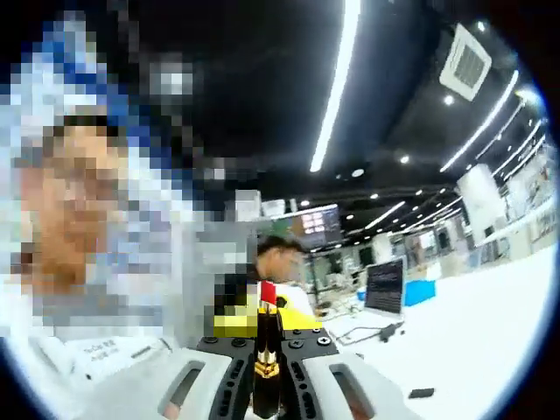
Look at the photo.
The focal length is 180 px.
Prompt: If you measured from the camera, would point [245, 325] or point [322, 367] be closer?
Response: point [322, 367]

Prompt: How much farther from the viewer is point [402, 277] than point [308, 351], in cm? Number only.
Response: 53.1

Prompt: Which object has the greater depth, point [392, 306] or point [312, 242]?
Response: point [312, 242]

